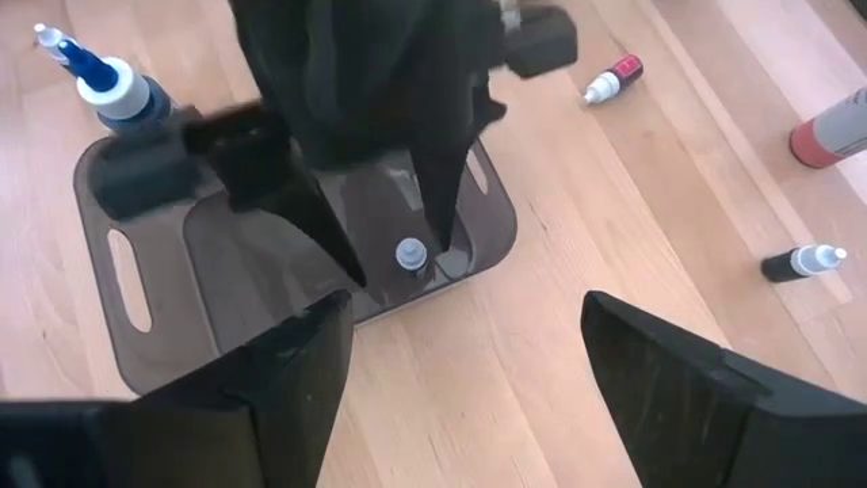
**Question:** Need to know: does aligning with the white cap @ <411, 254> require a leftward move of the jaws? Reply YES or NO.
**Answer:** YES

**Question:** remaining end effector advance to the white cap @ <411, 254>? Give it in mm. Tell me briefly.
**Answer:** Close to 139 mm.

